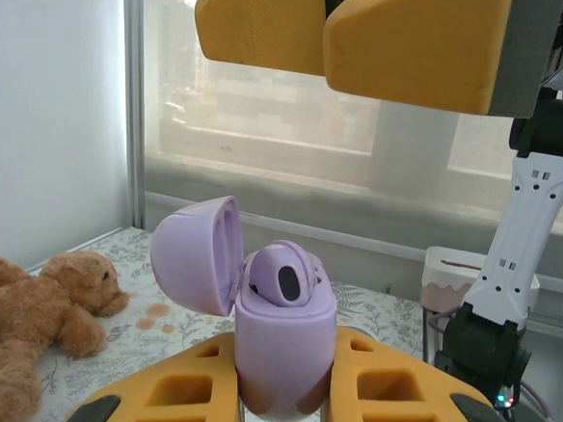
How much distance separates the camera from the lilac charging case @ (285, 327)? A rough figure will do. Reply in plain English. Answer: Roughly 7 cm from the viewpoint.
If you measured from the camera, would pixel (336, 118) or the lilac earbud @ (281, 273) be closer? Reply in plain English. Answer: The lilac earbud @ (281, 273), by the look of it.
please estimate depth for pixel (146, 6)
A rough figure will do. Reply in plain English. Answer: 86 cm from the camera.
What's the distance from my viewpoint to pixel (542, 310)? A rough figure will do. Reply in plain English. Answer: 77 cm, roughly.
